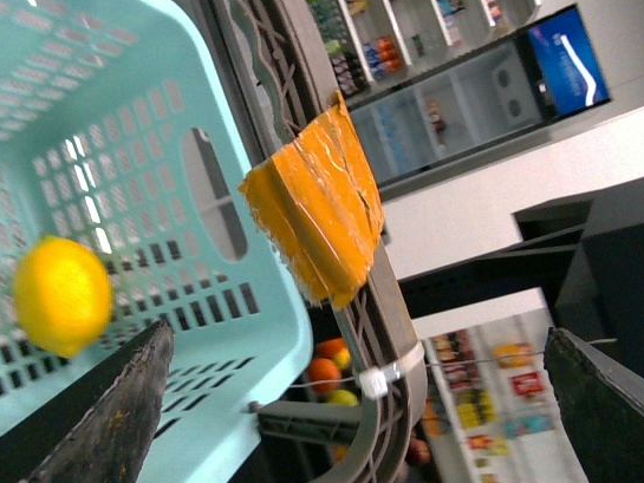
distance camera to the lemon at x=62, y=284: 338 mm
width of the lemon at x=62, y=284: 78 mm
